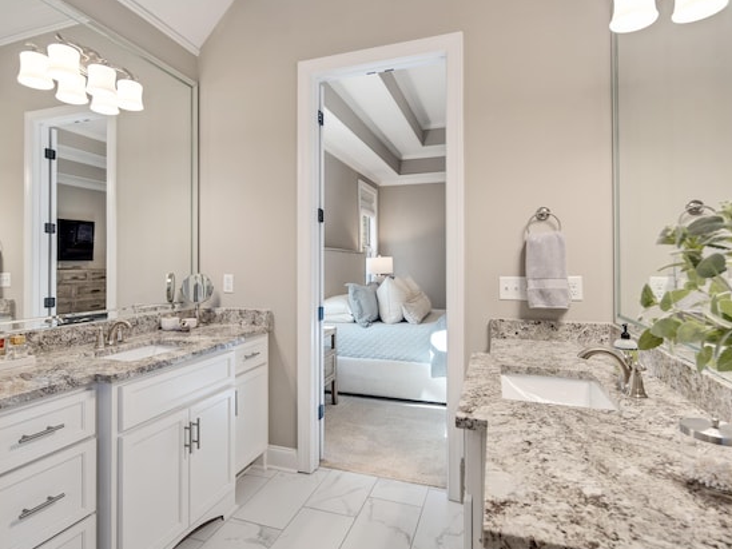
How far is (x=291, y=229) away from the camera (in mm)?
2393

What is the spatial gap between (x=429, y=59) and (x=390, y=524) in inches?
91.0

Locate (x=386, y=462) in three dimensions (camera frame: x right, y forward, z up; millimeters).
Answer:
(123, 2488, -1134)

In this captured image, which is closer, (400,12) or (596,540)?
(596,540)

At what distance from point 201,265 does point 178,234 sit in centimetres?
24

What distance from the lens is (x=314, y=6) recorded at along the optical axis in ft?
7.77

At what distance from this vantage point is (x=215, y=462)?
1.84m

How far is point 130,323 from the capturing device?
2.06 metres

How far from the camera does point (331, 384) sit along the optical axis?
11.6ft

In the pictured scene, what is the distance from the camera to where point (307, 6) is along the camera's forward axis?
7.80 feet

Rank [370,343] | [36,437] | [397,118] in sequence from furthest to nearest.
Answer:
[397,118] → [370,343] → [36,437]

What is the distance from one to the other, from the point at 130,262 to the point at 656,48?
252 centimetres

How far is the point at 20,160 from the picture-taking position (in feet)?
5.40

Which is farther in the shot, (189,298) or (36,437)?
(189,298)

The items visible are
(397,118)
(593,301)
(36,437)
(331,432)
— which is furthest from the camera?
(397,118)

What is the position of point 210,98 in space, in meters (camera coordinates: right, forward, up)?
(-0.99, 2.59, 1.11)

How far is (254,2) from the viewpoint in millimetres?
2486

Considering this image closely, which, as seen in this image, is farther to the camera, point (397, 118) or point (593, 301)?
point (397, 118)

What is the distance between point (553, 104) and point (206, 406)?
2.10 m

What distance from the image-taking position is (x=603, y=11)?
1.91 m

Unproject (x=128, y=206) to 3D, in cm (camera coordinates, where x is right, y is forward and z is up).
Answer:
(-130, 223, 37)

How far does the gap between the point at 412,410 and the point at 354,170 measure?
3534 millimetres

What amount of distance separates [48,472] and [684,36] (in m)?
2.25
